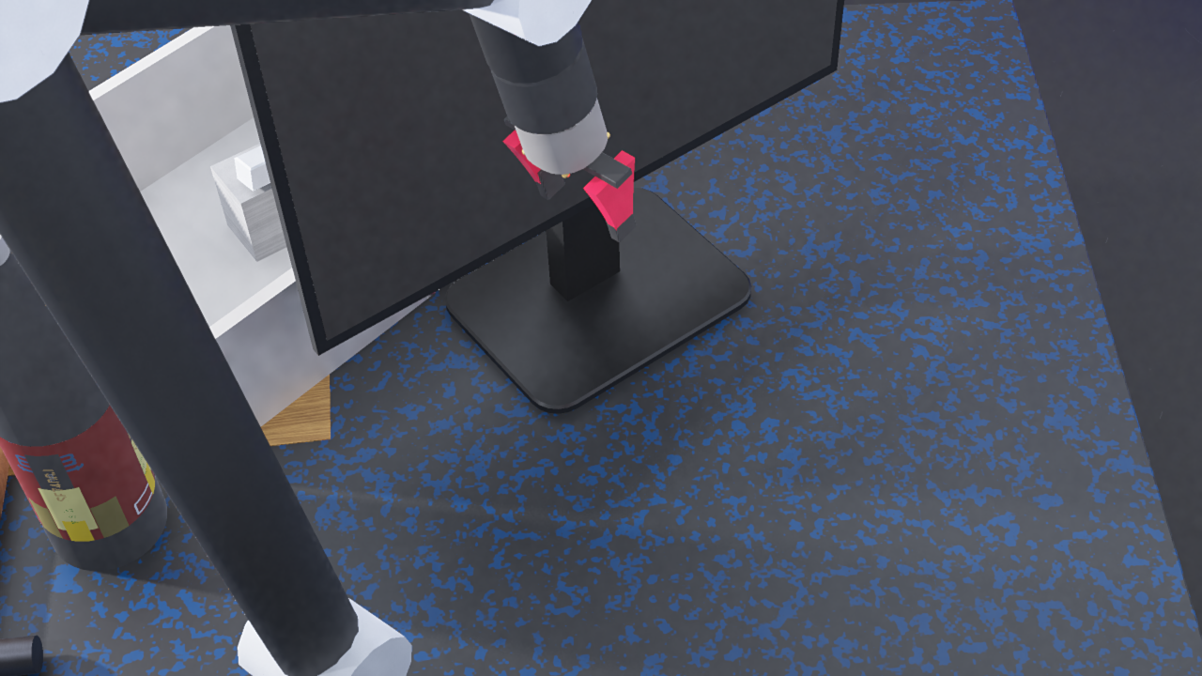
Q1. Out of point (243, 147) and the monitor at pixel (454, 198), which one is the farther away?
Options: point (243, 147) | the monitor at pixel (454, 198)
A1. point (243, 147)

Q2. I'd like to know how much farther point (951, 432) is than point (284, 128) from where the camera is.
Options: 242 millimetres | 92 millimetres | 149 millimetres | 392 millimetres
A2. 242 millimetres

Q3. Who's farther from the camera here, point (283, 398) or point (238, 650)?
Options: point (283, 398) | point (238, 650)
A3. point (283, 398)

